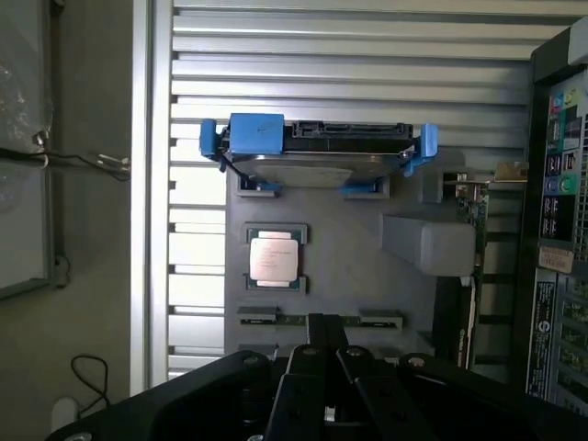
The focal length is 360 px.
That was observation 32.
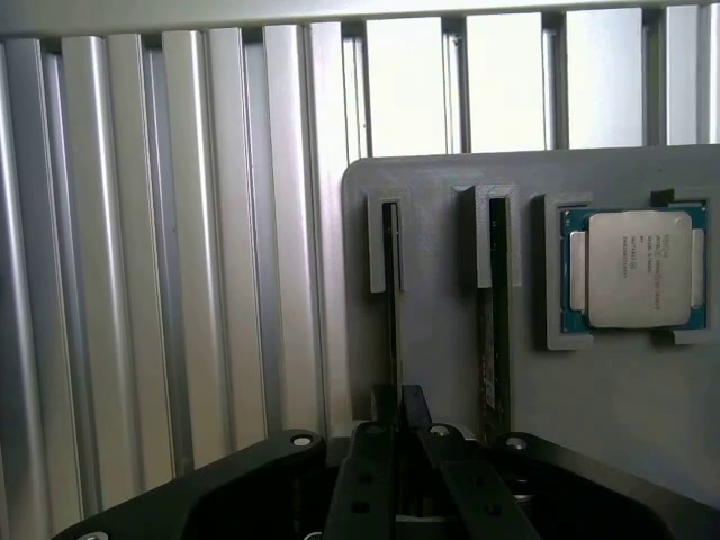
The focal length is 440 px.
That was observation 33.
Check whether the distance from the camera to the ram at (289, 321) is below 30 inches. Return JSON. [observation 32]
{"value": true}
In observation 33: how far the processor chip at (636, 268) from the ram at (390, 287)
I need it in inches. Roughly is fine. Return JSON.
{"value_in": 3}
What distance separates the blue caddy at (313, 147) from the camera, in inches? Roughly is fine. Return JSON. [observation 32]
{"value_in": 7}
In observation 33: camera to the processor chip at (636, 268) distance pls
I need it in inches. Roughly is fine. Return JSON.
{"value_in": 6}
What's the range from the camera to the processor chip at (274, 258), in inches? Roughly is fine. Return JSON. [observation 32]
{"value_in": 13}
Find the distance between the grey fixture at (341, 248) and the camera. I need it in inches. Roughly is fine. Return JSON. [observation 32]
{"value_in": 13}
